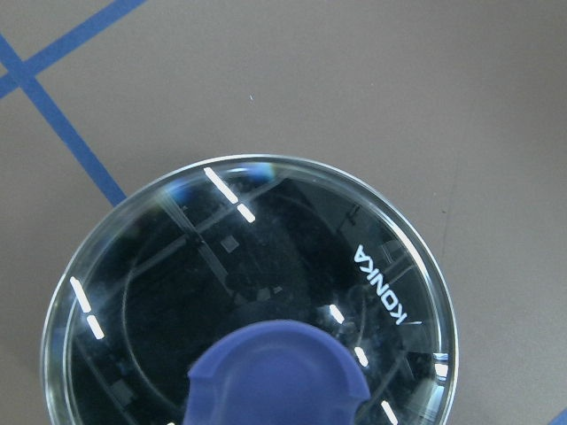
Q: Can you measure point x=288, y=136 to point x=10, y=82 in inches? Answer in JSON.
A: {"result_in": 6.6}
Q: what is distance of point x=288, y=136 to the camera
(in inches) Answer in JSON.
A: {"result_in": 10.3}
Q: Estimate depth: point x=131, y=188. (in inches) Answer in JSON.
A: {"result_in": 9.9}
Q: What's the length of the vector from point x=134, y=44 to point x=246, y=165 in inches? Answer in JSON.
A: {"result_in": 4.3}
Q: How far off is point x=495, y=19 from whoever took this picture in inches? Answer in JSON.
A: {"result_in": 11.0}
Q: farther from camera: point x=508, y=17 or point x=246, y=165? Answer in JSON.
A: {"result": "point x=508, y=17"}
